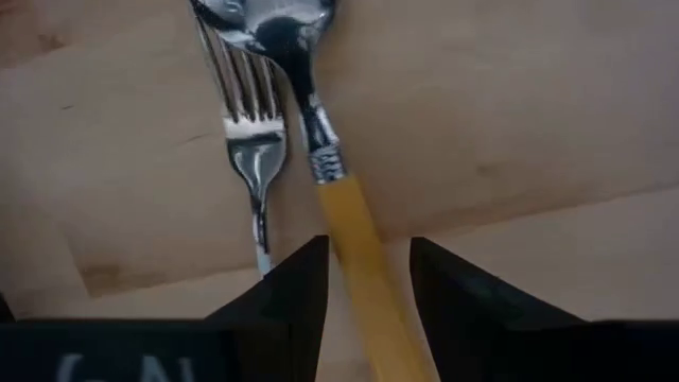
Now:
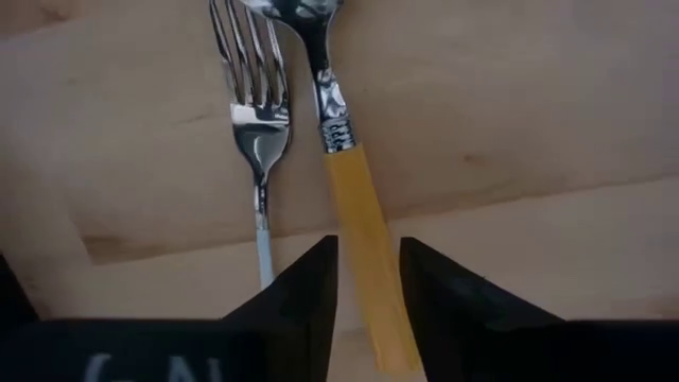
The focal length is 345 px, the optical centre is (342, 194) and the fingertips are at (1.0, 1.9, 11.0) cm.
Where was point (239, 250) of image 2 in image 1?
[240, 278]
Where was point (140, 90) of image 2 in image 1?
[136, 113]
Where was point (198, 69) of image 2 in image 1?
[194, 89]
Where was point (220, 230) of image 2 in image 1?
[219, 257]
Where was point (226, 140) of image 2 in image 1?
[222, 160]
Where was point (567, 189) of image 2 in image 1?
[594, 198]
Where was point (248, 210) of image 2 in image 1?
[248, 233]
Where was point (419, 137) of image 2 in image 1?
[423, 147]
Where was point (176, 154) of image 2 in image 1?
[172, 176]
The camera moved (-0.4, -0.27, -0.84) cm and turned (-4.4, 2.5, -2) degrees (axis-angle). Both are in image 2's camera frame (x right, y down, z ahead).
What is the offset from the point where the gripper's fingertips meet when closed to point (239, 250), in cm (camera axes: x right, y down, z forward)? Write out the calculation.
In image 1: (240, 278)
Lens distortion: small
With the camera's turn undone = (240, 278) rotated by (4.4, -2.5, 2) degrees = (223, 248)
Parallax in x = 223 − 239 = -16 px
Pixels from centre = 223 − 342 = -119 px
Depth = (focal length × move right − pixels from centre × move ahead) / parallax = (345 × (-0.4) − (-119) × (-0.84)) / (-16) = (-138 − 99.96) / (-16) = -237.96 / (-16) = 14.9 cm
Right of the camera = (x − centre x) × depth / focal length = (239 − 342) × 14.9 / 345 = -4.4 cm
Down from the camera = (y − centre y) × depth / focal length = (250 − 194) × 14.9 / 345 = 2.4 cm
From the fingertips = (right, down, depth) − fingertips = (-4.4, 2.4, 14.9) − (1.0, 1.9, 11.0) = (-5.4, 0.5, 3.9) cm
Would closing now pinch that exact spot? no
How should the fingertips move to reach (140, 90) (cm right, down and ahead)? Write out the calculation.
In image 1: (136, 113)
Lens distortion: small
With the camera's turn undone = (136, 113) rotated by (4.4, -2.5, 2) degrees = (114, 74)
Parallax in x = 114 − 140 = -26 px
Pixels from centre = 114 − 342 = -228 px
Depth = (focal length × move right − pixels from centre × move ahead) / parallax = (345 × (-0.4) − (-228) × (-0.84)) / (-26) = (-138 − 191.52) / (-26) = -329.52 / (-26) = 12.7 cm
Right of the camera = (x − centre x) × depth / focal length = (140 − 342) × 12.7 / 345 = -7.4 cm
Down from the camera = (y − centre y) × depth / focal length = (90 − 194) × 12.7 / 345 = -3.8 cm
From the fingertips = (right, down, depth) − fingertips = (-7.4, -3.8, 12.7) − (1.0, 1.9, 11.0) = (-8.4, -5.7, 1.7) cm
Would closing now pinch that exact spot? no
